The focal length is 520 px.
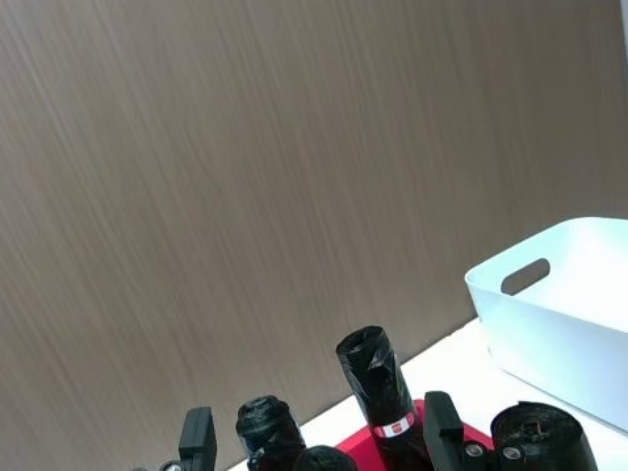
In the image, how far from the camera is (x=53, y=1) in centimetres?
44.8

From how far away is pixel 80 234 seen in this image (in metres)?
0.476

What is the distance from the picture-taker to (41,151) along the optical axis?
1.492 feet

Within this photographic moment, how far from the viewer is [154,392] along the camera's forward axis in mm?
522

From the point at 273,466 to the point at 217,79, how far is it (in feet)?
1.195

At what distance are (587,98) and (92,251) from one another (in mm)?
706

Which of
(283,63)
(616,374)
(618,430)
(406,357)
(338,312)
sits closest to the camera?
(616,374)

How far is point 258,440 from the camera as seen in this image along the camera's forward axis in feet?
1.168

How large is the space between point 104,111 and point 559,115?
0.607 meters

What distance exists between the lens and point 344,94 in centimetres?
58.8

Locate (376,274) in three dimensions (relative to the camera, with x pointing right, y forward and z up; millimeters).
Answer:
(75, 633, -48)

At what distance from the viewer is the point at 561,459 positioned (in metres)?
0.255

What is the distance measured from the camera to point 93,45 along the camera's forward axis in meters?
0.466

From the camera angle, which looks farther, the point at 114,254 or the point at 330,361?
the point at 330,361

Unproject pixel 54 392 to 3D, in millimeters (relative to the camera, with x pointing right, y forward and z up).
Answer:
(-246, 477, -149)

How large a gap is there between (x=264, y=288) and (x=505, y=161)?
1.240 ft

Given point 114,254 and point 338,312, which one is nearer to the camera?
point 114,254

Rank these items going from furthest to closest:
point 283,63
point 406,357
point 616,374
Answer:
point 406,357 → point 283,63 → point 616,374

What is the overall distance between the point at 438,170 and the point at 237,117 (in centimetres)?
26.9

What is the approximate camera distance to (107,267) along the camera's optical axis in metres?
0.490

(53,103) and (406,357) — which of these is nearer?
(53,103)

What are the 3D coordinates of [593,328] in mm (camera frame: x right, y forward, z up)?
(231, 431, -77)

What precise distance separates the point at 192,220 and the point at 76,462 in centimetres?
26.3
